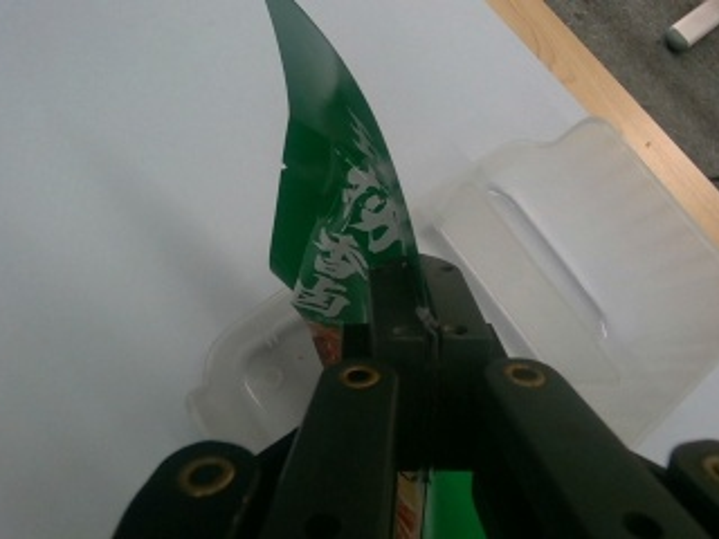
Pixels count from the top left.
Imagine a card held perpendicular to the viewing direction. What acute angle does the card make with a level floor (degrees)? approx. 15°
